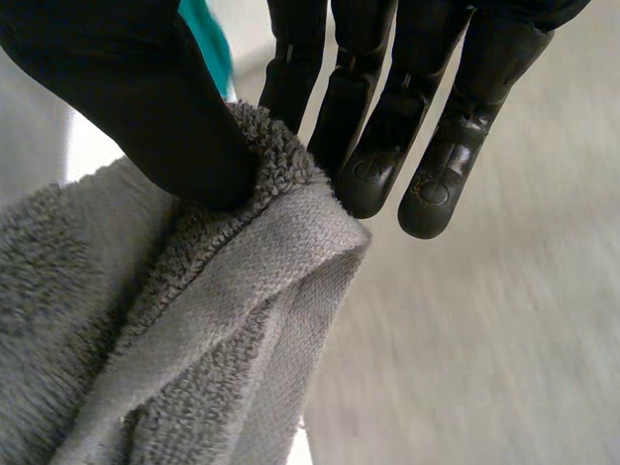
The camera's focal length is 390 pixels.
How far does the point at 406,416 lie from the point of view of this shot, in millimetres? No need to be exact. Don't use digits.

Five hundred sixty-seven millimetres.

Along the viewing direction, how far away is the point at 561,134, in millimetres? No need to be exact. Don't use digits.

Six hundred forty-three millimetres.

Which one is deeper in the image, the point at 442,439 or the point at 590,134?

The point at 590,134.

